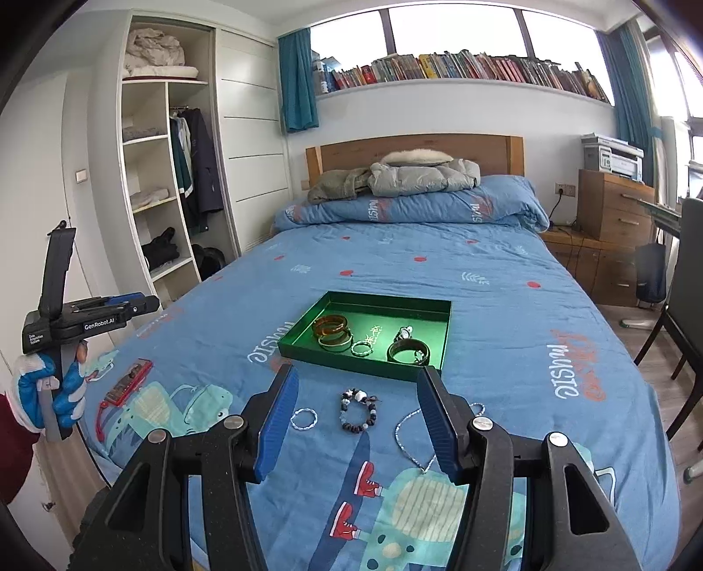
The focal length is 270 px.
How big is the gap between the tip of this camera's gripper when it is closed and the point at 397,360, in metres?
0.347

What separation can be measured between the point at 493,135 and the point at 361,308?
62.11 inches

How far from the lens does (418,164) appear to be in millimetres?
1366

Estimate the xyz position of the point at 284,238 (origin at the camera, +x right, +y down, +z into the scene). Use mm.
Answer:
(-393, -329, 1386)

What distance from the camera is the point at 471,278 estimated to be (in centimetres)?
73.2

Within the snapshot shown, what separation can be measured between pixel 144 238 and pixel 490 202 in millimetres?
2155

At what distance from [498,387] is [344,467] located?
0.260 metres

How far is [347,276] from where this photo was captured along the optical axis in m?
0.810

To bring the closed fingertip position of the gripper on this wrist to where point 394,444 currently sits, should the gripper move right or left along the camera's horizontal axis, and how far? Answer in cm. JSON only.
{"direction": "right", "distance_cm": 4.6}

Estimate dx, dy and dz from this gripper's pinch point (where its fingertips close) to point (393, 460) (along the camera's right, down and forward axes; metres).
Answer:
(0.044, 0.164, 0.166)

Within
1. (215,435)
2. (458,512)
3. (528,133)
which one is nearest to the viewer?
(215,435)

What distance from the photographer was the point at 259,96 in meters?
1.511

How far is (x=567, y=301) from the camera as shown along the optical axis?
1.833 feet

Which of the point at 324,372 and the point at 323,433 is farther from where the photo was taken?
the point at 324,372

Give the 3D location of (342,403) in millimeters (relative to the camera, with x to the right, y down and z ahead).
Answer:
(-23, 153, 380)

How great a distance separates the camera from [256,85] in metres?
1.449

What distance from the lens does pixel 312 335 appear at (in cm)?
55.8

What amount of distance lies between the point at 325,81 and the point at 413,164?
3.554ft

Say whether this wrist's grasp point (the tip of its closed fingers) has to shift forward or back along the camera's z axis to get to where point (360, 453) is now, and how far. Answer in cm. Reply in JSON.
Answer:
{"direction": "forward", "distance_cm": 18.0}

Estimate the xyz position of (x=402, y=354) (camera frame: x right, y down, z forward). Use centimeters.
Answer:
(8.0, 9.8, 47.4)

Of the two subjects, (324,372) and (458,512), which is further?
(324,372)

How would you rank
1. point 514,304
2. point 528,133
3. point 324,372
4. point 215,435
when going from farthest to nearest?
point 528,133, point 514,304, point 324,372, point 215,435

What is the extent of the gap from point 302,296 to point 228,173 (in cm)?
125.0

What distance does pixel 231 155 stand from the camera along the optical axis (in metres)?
1.427

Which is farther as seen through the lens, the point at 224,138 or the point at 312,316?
the point at 224,138

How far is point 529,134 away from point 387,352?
6.011ft

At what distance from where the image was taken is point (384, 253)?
982mm
